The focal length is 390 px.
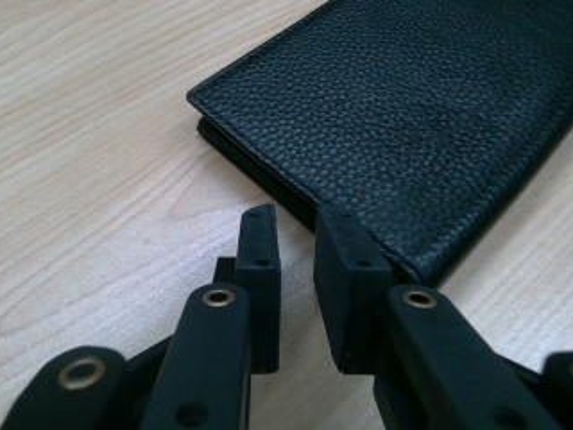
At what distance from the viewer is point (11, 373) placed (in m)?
0.10

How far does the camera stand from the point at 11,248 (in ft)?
0.37

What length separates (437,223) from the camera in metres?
0.10

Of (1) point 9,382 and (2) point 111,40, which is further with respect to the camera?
(2) point 111,40

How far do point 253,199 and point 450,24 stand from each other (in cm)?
10.3

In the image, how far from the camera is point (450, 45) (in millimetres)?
143

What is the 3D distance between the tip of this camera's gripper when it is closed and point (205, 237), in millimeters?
28

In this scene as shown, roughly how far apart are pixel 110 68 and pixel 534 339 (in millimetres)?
175

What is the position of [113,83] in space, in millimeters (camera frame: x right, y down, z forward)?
(-70, -53, 151)

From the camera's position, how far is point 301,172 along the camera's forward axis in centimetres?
10.4

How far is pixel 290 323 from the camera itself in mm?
108

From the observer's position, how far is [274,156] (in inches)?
4.22

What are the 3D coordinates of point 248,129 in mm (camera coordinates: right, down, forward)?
(-11, -25, 114)

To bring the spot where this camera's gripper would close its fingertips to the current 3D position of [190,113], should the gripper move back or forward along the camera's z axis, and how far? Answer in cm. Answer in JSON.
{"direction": "forward", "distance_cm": 3.2}

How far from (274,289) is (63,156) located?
102 millimetres

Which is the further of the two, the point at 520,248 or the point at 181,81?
the point at 181,81

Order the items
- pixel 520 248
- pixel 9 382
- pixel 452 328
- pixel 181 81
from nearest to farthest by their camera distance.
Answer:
pixel 452 328, pixel 9 382, pixel 520 248, pixel 181 81

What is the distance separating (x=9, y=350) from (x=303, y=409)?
0.08 metres

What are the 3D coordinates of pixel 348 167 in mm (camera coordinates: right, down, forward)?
(16, -13, 106)

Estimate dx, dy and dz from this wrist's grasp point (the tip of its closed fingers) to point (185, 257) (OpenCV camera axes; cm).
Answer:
(-3.2, 0.6, 0.3)

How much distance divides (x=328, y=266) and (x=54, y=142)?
0.11 m

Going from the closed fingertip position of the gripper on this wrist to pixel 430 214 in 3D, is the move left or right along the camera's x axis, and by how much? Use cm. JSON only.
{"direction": "right", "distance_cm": 3.4}

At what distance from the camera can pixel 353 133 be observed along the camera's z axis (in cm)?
11.4

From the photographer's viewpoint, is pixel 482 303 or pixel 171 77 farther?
pixel 171 77

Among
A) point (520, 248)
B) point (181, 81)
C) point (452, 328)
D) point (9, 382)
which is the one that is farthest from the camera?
point (181, 81)

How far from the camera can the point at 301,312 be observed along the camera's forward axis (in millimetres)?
110

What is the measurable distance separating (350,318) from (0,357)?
0.09m
